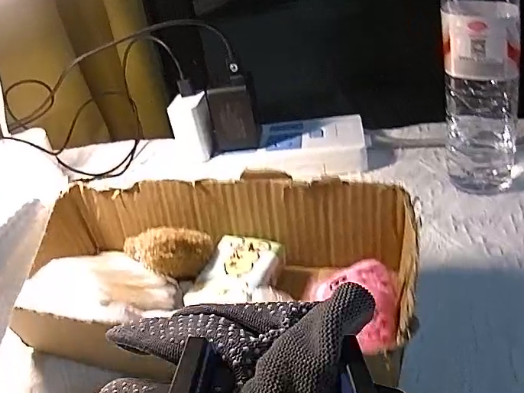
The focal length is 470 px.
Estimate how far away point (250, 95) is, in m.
0.41
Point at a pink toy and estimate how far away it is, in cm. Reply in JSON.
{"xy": [380, 279], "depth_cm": 27.1}
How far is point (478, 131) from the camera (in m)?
0.34
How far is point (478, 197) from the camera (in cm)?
36.7
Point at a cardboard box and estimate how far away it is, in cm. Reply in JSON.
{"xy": [329, 224], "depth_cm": 31.1}
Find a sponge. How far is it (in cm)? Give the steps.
Pixel: (172, 251)
Edges: (161, 274), (174, 227)
Span in pixels = √((174 - 161)² + (274 - 227)²) = 49 px
True span ≈ 3.1 cm
Distance = focal length · true span / span in pixels = 470 · 3.1 / 49 = 29.7 cm
